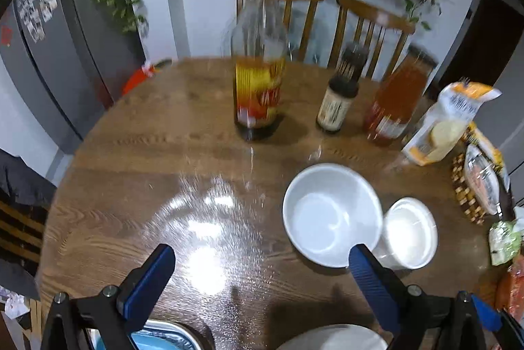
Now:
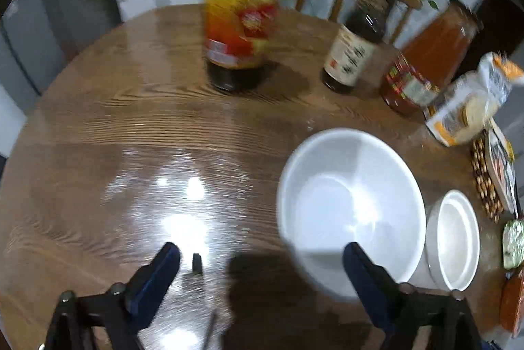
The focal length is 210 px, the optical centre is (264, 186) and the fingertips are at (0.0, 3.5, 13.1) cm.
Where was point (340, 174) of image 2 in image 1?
[323, 194]
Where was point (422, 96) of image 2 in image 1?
[394, 129]
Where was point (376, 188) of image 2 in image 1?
[347, 203]
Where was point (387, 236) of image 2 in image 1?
[355, 233]
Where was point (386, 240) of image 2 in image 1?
[354, 236]
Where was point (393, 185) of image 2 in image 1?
[358, 199]
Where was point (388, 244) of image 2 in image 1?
[356, 238]
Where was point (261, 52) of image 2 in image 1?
[271, 115]
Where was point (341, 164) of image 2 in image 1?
[324, 187]
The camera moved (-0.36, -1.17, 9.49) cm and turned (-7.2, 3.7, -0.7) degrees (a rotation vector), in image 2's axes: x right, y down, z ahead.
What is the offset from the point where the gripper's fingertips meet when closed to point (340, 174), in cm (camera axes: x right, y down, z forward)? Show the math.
Match in image 1: (323, 194)
Lens distortion: small
Corrected for the turn = (323, 194) rotated by (7.2, -3.7, 0.7) degrees = (309, 168)
Parallax in x = 309 - 340 = -31 px
Pixels from centre = 309 - 264 = 45 px
Depth = (focal length × move right - pixels from centre × move ahead) / parallax = (210 × (-0.36) - 45 × 9.49) / (-31) = (-75.6 - 427.05) / (-31) = -502.65 / (-31) = 16.2 cm
Right of the camera ≈ 6.1 cm
Down from the camera ≈ -1.0 cm
Offset = (right, down, depth) - fingertips = (6.1, -1.0, 16.2) - (0.0, 3.5, 13.1) = (6.1, -4.5, 3.1) cm
Is that point where the fingertips would close? no
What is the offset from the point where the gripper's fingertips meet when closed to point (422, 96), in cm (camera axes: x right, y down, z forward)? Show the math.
Match in image 1: (394, 129)
Lens distortion: too large to triangulate
Estimated depth ≈ 18.3 cm
Right of the camera ≈ 19.1 cm
Down from the camera ≈ -10.9 cm
Offset = (right, down, depth) - fingertips = (19.1, -10.9, 18.3) - (0.0, 3.5, 13.1) = (19.1, -14.4, 5.2) cm
Is that point where the fingertips would close? no
